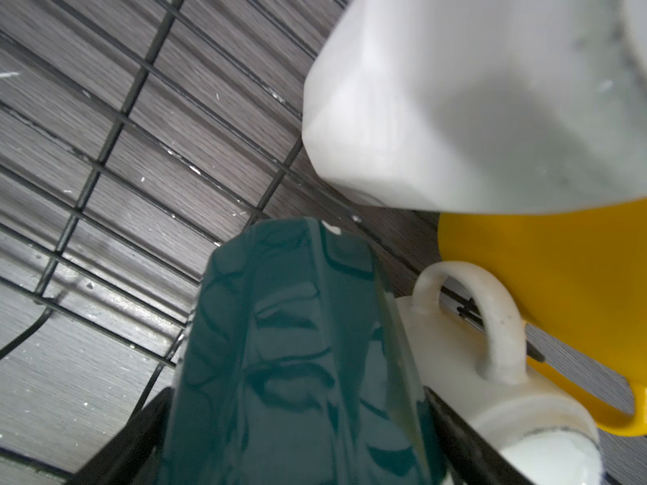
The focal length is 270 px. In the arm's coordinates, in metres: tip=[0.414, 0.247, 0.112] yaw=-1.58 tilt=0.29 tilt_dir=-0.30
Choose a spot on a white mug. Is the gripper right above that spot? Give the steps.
White mug: at (472, 105)
Where the gripper would land: (281, 297)
Error right in the picture: about 0.031 m
Error up in the picture: about 0.081 m
Picture right, in the arm's axes = (cos(yaw), sin(yaw)) = (cos(-1.58), sin(-1.58)) = (-0.009, -1.000)
Picture up, in the arm's axes = (-sin(yaw), cos(yaw)) = (1.000, -0.009)
Move = error right * picture right + error up * picture up = 0.031 * (-0.009, -1.000) + 0.081 * (1.000, -0.009) = (0.081, -0.032) m
Goal = tip + move = (0.414, 0.247) + (0.081, -0.032) = (0.495, 0.215) m
Length of the move = sqrt(0.081^2 + (-0.032)^2) = 0.087 m
Lined up (within 0.02 m)? 0.087 >= 0.02, so no
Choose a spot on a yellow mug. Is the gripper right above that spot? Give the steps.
Yellow mug: at (577, 294)
Where the gripper would land: (281, 297)
Error right in the picture: about 0.095 m
Error up in the picture: about 0.035 m
Picture right, in the arm's axes = (cos(yaw), sin(yaw)) = (cos(-1.58), sin(-1.58)) = (-0.009, -1.000)
Picture up, in the arm's axes = (-sin(yaw), cos(yaw)) = (1.000, -0.009)
Move = error right * picture right + error up * picture up = 0.095 * (-0.009, -1.000) + 0.035 * (1.000, -0.009) = (0.034, -0.095) m
Goal = tip + move = (0.414, 0.247) + (0.034, -0.095) = (0.448, 0.152) m
Length of the move = sqrt(0.034^2 + (-0.095)^2) = 0.101 m
Lined up (within 0.02 m)? 0.101 >= 0.02, so no
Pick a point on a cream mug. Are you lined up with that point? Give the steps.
Cream mug: at (493, 336)
Where the gripper would land: (281, 297)
Error right in the picture: about 0.075 m
Error up in the picture: about 0.017 m (measured parallel to the ground, though from here the point appears below the landing spot)
Picture right, in the arm's axes = (cos(yaw), sin(yaw)) = (cos(-1.58), sin(-1.58)) = (-0.009, -1.000)
Picture up, in the arm's axes = (-sin(yaw), cos(yaw)) = (1.000, -0.009)
Move = error right * picture right + error up * picture up = 0.075 * (-0.009, -1.000) + 0.017 * (1.000, -0.009) = (0.016, -0.075) m
Goal = tip + move = (0.414, 0.247) + (0.016, -0.075) = (0.430, 0.172) m
Length of the move = sqrt(0.016^2 + (-0.075)^2) = 0.077 m
Lined up (within 0.02 m)? 0.077 >= 0.02, so no
